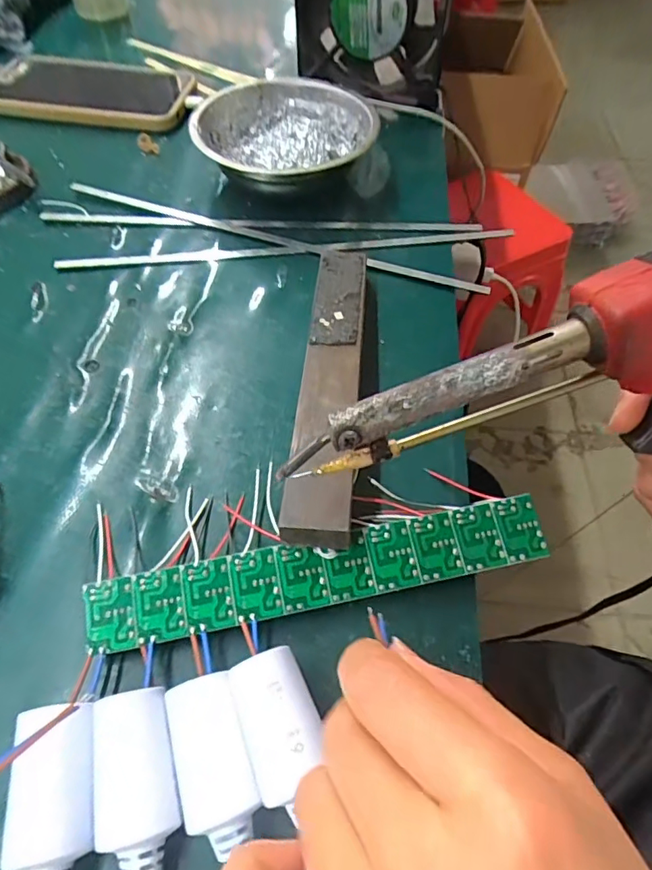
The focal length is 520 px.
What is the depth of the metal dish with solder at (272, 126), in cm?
38.4
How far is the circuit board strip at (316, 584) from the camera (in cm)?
21.2
